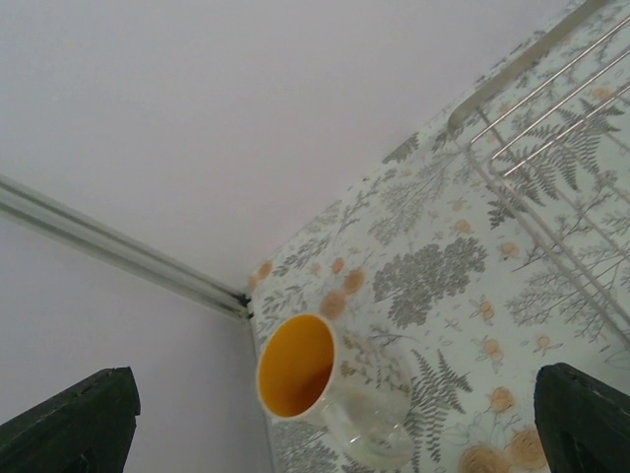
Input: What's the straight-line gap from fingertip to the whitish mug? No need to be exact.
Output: approximately 23 cm
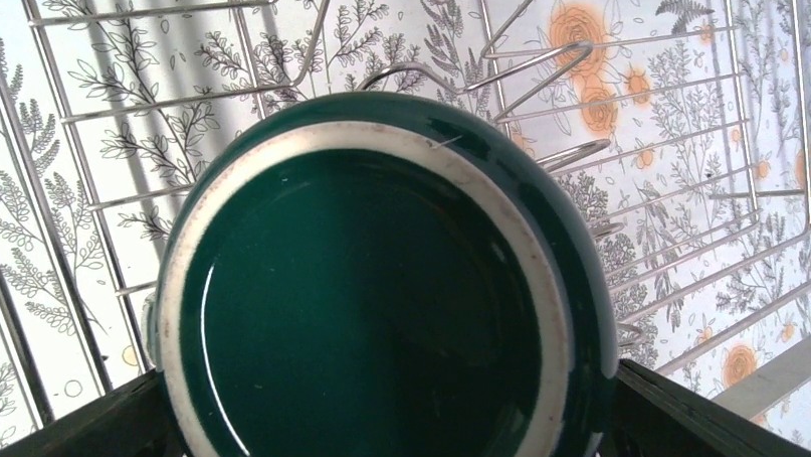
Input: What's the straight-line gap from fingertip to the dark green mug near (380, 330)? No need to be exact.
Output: approximately 2 cm
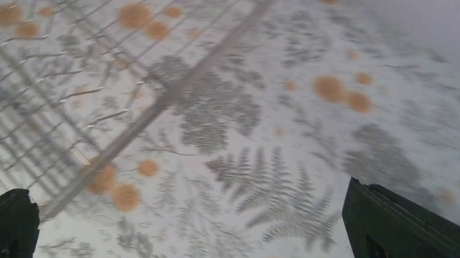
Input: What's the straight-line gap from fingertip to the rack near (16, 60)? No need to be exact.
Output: approximately 40 cm
